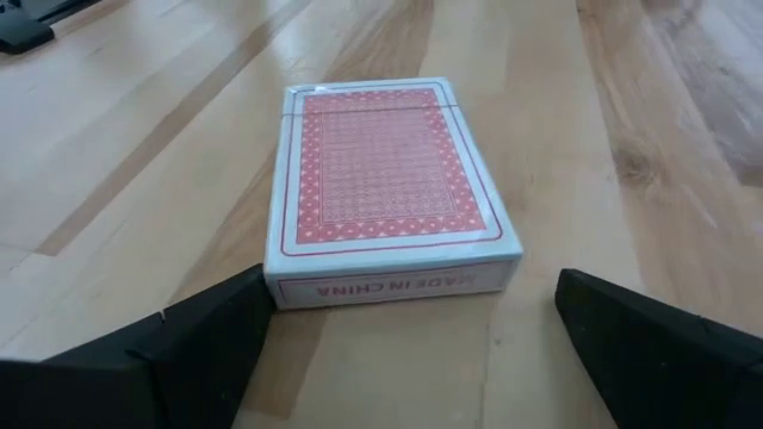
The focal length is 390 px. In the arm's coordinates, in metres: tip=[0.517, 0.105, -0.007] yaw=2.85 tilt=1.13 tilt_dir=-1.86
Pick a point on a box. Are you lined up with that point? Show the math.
Box: pixel (388, 190)
Spot straight below the gripper: (420, 281)
Offset right in the image ≈ -0.009 m
Offset up in the image ≈ 0.020 m
Image right, in the arm's axes = (cos(yaw), sin(yaw)) = (cos(2.85), sin(2.85)) = (-0.958, 0.287)
Image up, in the arm's axes = (-sin(yaw), cos(yaw)) = (-0.287, -0.958)
Move = offset right · image right + offset up · image up = -0.009 · (-0.958, 0.287) + 0.020 · (-0.287, -0.958) = (0.003, -0.022) m
New position = tip + move = (0.517, 0.105) + (0.003, -0.022) = (0.520, 0.083) m
Length of the move = √(0.003² + (-0.022)²) = 0.022 m
Lined up (within 0.02 m)? 0.022 ≥ 0.02, so no
